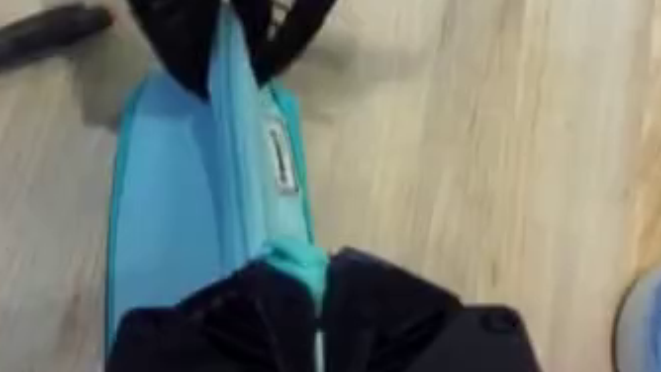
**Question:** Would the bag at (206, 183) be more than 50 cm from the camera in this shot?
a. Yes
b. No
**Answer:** b.

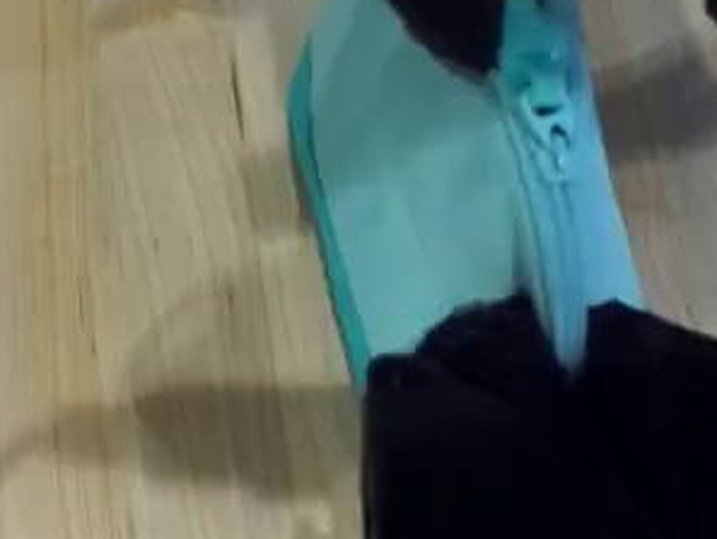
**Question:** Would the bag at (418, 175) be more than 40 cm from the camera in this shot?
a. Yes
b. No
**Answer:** b.

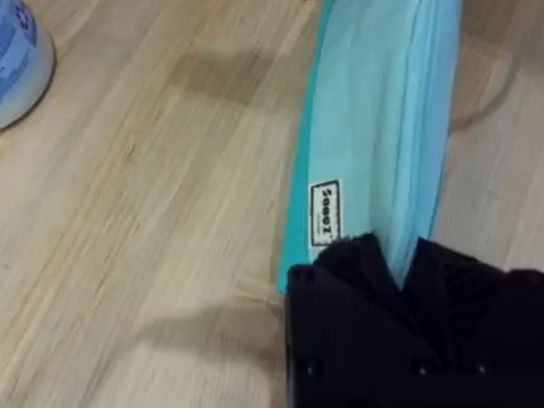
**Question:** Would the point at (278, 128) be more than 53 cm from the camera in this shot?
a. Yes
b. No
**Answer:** b.

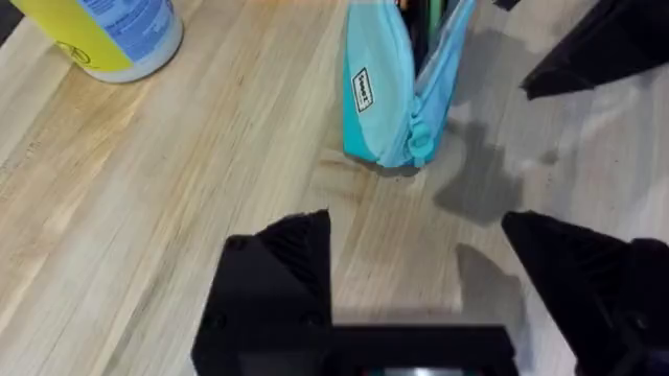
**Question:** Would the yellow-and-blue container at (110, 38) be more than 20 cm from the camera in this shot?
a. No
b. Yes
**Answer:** b.

